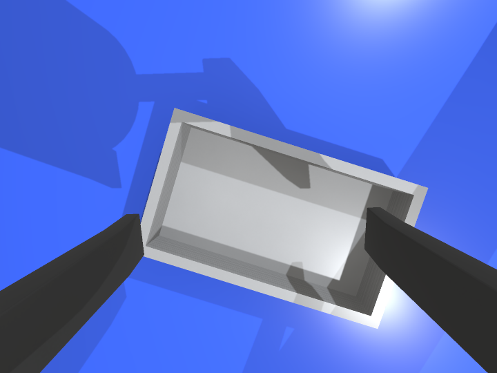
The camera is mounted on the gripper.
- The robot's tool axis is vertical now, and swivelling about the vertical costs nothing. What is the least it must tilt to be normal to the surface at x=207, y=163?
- 0 degrees
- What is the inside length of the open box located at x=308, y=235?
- 13.6 centimeters
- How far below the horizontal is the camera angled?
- 86 degrees
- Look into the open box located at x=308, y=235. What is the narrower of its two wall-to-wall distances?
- 7.4 centimeters
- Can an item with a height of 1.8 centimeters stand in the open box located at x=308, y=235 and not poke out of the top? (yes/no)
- Yes
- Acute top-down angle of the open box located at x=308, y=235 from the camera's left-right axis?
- 17 degrees
